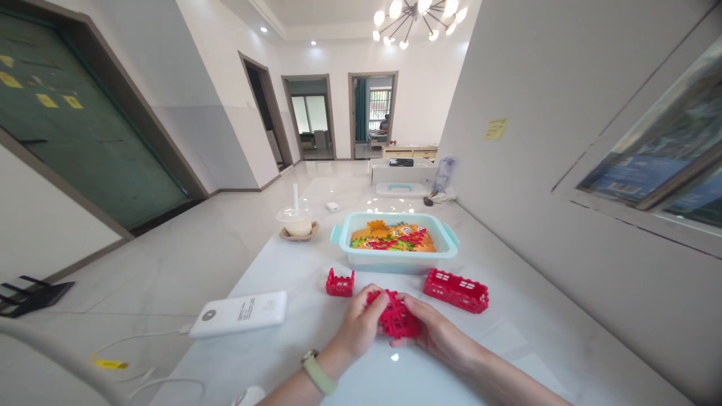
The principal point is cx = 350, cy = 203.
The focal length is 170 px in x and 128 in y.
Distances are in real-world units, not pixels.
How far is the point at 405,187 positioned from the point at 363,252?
2.103 ft

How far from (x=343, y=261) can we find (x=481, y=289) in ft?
0.995

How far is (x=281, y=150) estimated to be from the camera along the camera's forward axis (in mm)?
3890

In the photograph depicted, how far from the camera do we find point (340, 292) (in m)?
0.356

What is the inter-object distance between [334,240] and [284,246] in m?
0.200

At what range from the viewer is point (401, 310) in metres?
0.272

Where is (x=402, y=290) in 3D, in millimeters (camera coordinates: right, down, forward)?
(111, 250, 376)

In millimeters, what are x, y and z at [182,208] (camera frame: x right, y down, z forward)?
(-2501, 118, 2572)

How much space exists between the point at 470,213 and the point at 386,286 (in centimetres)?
50.2

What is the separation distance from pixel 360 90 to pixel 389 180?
6.767 metres

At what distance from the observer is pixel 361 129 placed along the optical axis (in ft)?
21.089

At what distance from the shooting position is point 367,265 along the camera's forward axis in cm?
41.3

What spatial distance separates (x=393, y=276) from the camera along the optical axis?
0.409 m

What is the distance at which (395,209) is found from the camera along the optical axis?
3.874 meters

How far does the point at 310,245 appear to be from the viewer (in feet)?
1.706

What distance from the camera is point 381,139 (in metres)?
4.871

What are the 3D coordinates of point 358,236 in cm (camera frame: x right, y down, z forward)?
(2.0, 12.4, 48.1)
